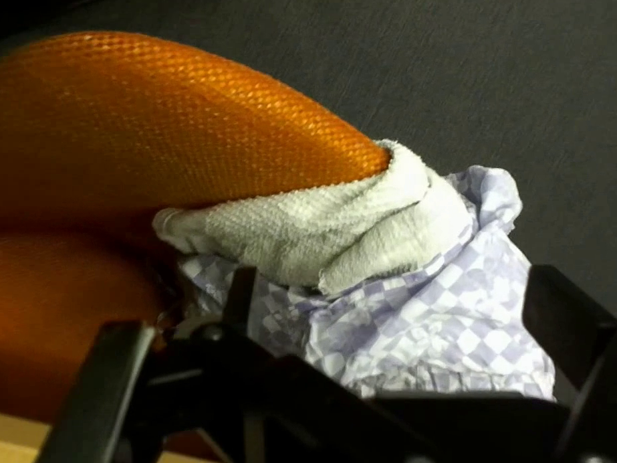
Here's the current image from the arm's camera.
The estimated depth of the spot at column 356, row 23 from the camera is 41 inches.
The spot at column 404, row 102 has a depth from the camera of 44 inches.
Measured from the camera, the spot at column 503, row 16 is 46 inches away.
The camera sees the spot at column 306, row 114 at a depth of 10 inches.
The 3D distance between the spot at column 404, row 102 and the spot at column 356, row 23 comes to 8 inches.
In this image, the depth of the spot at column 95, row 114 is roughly 10 inches.
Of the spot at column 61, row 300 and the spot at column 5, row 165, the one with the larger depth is the spot at column 61, row 300.
